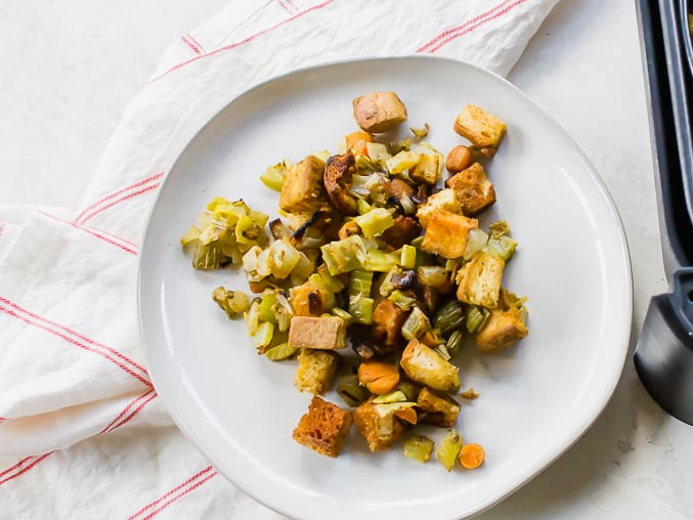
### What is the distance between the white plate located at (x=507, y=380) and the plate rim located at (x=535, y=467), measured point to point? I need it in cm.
4.2

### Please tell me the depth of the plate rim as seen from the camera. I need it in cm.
57.5

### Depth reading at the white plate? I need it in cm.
59.5

